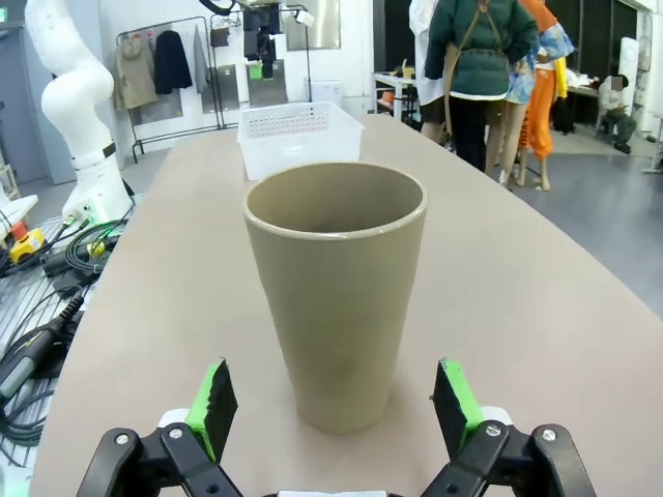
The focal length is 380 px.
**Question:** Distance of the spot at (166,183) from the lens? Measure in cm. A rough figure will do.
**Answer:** 63 cm

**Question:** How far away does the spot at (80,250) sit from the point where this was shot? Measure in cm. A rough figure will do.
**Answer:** 68 cm

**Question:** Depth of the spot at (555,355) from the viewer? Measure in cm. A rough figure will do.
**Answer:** 28 cm

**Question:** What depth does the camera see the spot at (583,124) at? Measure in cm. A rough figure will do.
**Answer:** 434 cm

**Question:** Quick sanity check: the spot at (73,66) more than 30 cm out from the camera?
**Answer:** yes

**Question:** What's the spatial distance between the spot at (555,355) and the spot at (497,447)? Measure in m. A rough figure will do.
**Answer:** 0.24 m

